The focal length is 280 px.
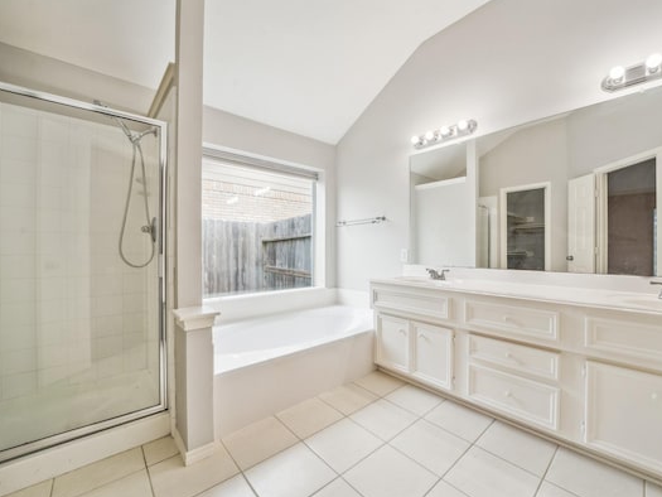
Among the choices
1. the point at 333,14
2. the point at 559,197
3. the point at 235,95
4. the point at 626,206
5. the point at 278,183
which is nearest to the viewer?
the point at 626,206

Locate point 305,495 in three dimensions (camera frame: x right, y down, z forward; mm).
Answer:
(-94, 1037, 1213)

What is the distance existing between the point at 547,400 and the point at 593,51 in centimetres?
204

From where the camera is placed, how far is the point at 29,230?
5.59 feet

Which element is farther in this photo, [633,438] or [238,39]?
[238,39]

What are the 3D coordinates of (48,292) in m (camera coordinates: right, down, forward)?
(-1.61, 0.25, 1.78)

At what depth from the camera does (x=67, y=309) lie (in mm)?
1814

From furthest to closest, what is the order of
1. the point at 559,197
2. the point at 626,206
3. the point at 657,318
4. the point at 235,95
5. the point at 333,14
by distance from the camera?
the point at 235,95
the point at 333,14
the point at 559,197
the point at 626,206
the point at 657,318

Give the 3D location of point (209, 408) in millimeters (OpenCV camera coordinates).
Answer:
(-591, 797, 1479)

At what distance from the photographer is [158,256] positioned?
176 centimetres

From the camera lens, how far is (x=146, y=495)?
127 cm

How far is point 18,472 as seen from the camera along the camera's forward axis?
1.34 meters

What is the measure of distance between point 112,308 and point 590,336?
2682 millimetres

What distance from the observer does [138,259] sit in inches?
73.6

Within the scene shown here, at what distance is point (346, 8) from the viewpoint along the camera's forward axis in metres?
1.99

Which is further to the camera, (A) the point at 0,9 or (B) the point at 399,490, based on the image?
(A) the point at 0,9

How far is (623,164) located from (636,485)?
1.57 meters

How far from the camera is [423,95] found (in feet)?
7.90

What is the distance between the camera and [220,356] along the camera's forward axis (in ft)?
6.08

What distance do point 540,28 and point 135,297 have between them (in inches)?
124

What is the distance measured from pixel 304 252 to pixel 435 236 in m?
1.53

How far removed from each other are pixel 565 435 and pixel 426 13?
2.92 m
